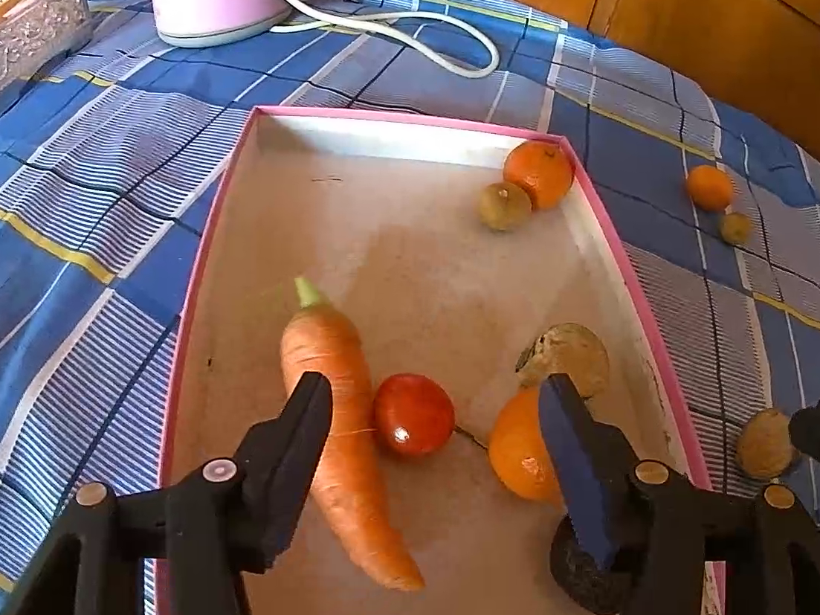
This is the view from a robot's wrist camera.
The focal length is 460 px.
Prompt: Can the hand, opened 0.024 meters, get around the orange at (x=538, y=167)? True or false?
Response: False.

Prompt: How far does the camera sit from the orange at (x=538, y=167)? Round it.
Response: 24 centimeters.

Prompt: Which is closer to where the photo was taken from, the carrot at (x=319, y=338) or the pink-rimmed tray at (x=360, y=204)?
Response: The carrot.

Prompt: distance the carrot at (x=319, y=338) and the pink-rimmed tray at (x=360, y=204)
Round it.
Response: 10 centimeters.

